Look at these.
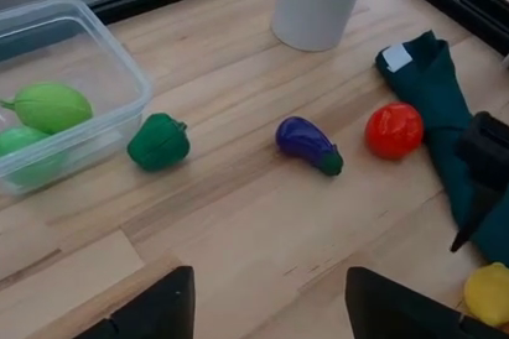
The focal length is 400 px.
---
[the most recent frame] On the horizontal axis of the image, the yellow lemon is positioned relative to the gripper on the right.
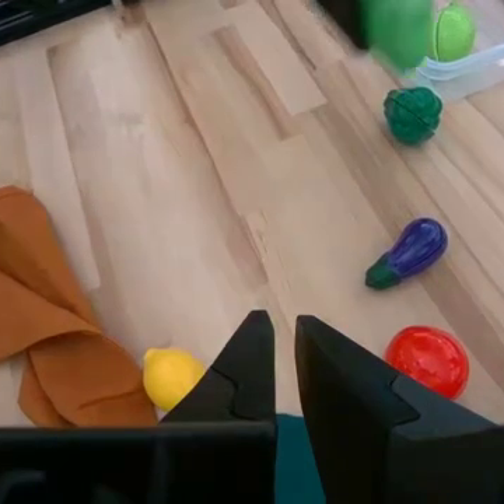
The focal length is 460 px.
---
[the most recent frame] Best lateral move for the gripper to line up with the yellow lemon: left.
